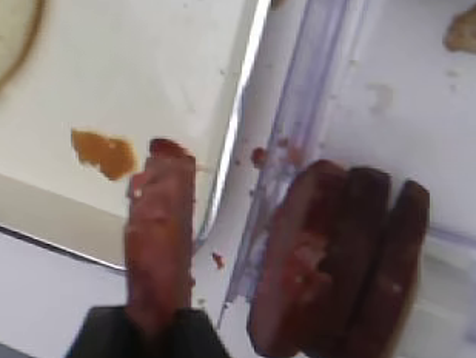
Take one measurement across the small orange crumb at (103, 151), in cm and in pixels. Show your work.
Actual size ≈ 1.4 cm
Edge pixels: (100, 172), (107, 135)
Apparent size = √((107 − 100)² + (172 − 135)²) = 38 px
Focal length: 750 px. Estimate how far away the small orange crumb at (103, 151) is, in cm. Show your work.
Distance = focal length × actual size ÷ apparent size = 750 × 1.4 ÷ 38 = 27.6 cm
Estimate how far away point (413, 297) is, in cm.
19.5
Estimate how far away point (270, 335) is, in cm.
20.7
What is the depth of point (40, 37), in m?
0.265
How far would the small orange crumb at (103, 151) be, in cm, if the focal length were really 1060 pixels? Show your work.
Distance = focal length × actual size ÷ apparent size = 1060 × 1.4 ÷ 38 = 39.1 cm
